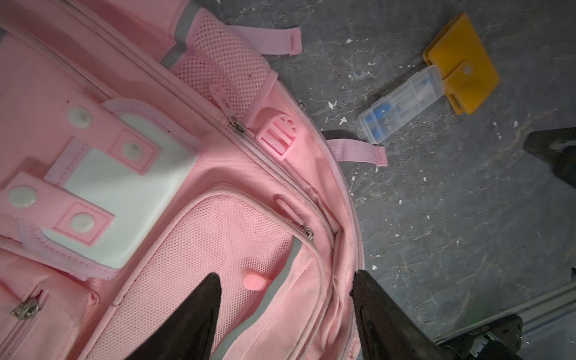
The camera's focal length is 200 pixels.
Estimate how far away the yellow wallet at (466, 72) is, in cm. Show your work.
Real size ≈ 11.1 cm
Edges: (441, 30), (483, 101)
Apparent size = √((483 − 441)² + (101 − 30)²) = 82 px
Depth = focal length × real size ÷ apparent size = 200 × 11.1 ÷ 82 = 27.1 cm
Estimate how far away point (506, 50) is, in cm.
31.3
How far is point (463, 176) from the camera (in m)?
0.317
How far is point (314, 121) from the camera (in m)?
0.250
